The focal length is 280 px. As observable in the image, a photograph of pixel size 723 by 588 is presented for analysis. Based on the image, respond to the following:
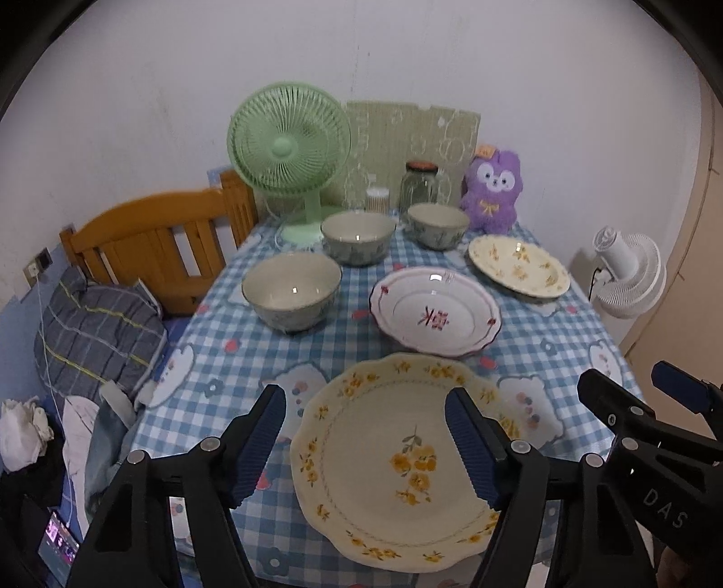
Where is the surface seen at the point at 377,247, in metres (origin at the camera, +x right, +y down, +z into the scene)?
(0.019, -0.107, 0.425)

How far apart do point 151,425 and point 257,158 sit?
425mm

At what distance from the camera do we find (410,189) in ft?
1.790

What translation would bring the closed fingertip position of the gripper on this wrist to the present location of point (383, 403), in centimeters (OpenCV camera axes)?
(1.9, 5.4, 14.2)

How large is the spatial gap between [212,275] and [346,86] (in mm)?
658

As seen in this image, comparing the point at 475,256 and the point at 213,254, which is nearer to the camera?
the point at 475,256

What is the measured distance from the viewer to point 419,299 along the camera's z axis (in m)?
0.403

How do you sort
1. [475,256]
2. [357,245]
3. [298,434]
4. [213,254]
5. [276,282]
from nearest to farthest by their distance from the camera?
[298,434], [276,282], [357,245], [475,256], [213,254]

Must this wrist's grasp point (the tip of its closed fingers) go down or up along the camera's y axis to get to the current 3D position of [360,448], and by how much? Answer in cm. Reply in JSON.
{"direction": "down", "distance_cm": 8.8}

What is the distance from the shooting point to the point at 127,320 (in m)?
0.634

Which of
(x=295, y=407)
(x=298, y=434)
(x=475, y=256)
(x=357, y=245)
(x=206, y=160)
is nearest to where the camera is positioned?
(x=298, y=434)

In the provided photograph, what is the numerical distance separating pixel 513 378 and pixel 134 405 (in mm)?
782

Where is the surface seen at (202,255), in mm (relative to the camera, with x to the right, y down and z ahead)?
(-492, -182, 722)

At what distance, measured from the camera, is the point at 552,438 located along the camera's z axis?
0.784 feet

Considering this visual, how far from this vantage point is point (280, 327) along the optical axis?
12.90 inches

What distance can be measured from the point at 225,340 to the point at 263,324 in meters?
0.059

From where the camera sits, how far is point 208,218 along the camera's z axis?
0.640 meters

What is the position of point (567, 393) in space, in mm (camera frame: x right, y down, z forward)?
(261, 100, 278)

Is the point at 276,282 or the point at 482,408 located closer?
the point at 482,408

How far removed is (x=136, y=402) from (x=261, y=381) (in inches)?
18.74

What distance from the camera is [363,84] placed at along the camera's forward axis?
457 mm

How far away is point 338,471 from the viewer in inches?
8.64

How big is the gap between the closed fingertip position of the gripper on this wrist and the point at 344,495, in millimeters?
140

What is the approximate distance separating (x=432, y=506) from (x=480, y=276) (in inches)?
15.10

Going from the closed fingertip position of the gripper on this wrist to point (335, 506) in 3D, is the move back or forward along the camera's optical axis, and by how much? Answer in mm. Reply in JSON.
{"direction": "forward", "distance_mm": 61}

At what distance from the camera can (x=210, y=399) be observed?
0.924 feet

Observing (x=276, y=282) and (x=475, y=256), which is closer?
(x=276, y=282)
